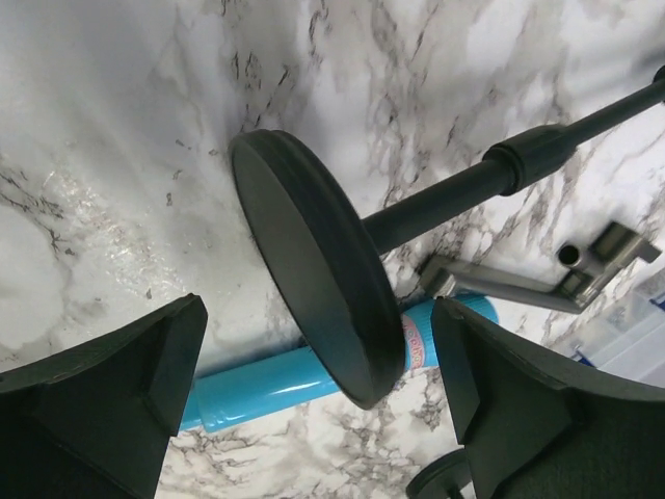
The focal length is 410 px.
> Give me the depth of the spot at pixel (233, 437).
It's about 0.301 m away.
> Give me the depth of the spot at pixel (236, 35).
It's about 0.151 m away.
> Give me the depth of the spot at pixel (391, 424).
It's about 0.392 m away.
> Give me the depth of the spot at pixel (512, 377).
It's about 0.083 m away.
> Give me the depth of the spot at pixel (7, 162).
It's about 0.146 m away.
> Give me the depth of the spot at pixel (386, 57).
It's about 0.179 m away.
> Estimate how far from the lens the spot at pixel (207, 337) is.
Maybe 0.233 m.
